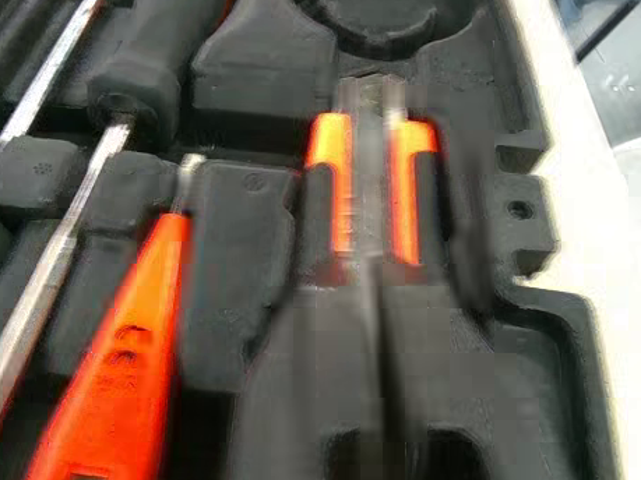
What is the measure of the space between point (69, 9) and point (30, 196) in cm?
8.1

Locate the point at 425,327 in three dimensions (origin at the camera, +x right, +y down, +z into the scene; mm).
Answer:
(14, 12, 74)

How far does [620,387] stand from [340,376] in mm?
85

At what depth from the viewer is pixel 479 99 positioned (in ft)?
0.430

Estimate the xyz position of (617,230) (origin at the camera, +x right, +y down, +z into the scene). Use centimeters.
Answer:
(7.8, -0.2, 14.5)

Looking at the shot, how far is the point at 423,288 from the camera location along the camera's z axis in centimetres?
8.4

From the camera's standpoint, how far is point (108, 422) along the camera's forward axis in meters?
0.084

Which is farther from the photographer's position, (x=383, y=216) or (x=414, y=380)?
(x=383, y=216)

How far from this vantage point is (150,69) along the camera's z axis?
0.428 ft

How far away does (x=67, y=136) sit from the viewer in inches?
5.44

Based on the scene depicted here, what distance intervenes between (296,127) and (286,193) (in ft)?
0.096

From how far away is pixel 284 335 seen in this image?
0.248 ft

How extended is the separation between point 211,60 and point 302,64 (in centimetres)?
2.3

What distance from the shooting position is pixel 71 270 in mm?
104

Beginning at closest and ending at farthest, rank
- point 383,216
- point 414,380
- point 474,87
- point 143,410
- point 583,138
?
point 414,380
point 143,410
point 383,216
point 474,87
point 583,138

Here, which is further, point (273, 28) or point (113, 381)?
point (273, 28)

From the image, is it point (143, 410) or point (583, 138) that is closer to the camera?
point (143, 410)

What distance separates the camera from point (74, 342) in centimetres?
9.7

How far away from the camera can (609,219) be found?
0.482 feet

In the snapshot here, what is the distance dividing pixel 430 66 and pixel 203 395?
0.097 m

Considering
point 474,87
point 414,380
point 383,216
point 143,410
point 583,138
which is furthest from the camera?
point 583,138

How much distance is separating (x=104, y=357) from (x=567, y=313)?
0.251ft

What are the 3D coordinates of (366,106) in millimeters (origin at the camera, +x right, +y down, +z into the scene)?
(11, -32, 131)
